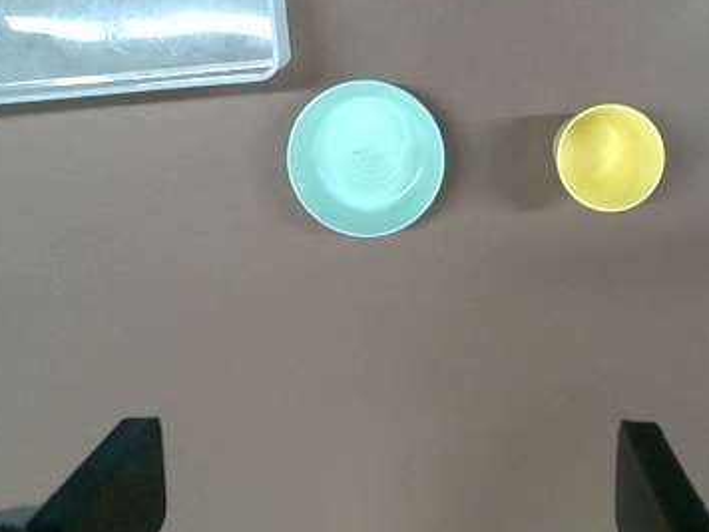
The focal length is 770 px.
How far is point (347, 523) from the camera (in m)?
0.670
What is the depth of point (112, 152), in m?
0.624
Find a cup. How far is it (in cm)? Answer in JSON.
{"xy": [612, 156], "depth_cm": 60.0}
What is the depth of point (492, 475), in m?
0.666
